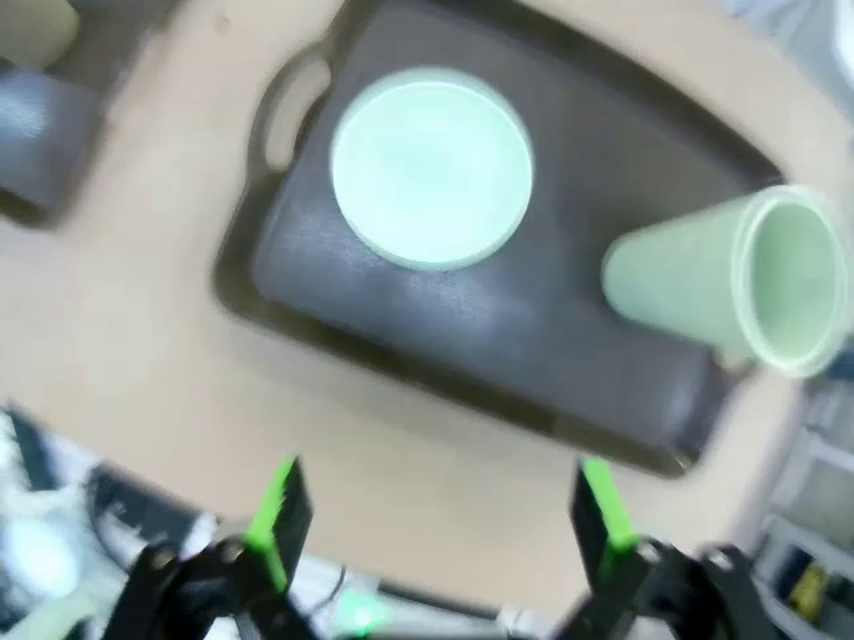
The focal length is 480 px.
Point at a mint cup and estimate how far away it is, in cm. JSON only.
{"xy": [721, 287], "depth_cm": 18.7}
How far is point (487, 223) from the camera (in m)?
0.28
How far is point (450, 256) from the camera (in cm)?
27.1
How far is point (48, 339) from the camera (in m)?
0.30
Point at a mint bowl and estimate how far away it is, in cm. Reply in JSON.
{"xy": [429, 166], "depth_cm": 28.6}
